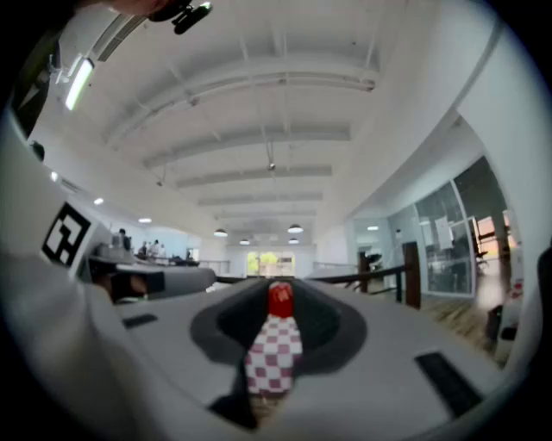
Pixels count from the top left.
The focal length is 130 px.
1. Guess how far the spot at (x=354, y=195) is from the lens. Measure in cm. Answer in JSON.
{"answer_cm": 242.9}
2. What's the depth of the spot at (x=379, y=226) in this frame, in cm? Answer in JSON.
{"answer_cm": 356.2}
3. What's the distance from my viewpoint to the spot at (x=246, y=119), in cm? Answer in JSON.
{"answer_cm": 208.1}
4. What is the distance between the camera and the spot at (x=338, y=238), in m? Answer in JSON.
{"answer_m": 4.043}
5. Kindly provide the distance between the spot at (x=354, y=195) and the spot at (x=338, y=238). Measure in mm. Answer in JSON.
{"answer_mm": 2002}
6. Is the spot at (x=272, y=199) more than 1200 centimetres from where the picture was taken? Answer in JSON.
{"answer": false}
